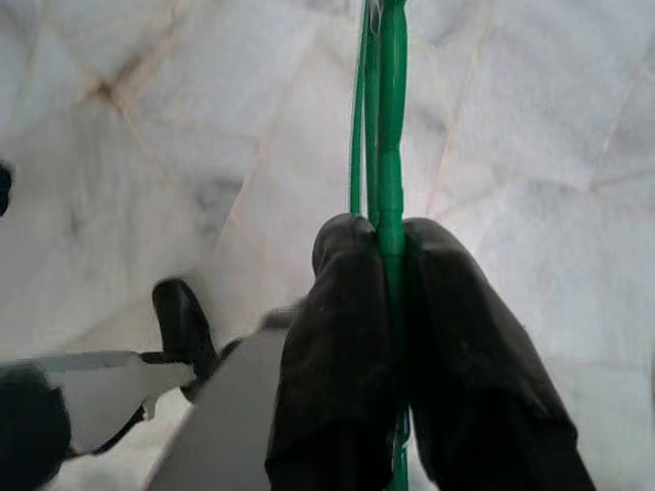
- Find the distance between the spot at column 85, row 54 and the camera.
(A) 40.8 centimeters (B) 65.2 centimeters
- (B) 65.2 centimeters
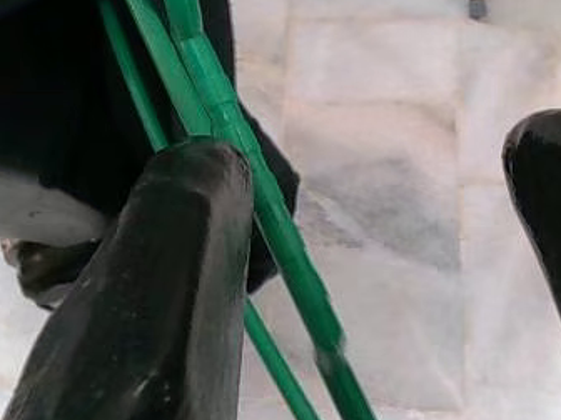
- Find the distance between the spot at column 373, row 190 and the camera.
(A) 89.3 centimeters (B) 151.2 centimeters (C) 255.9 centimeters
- (A) 89.3 centimeters
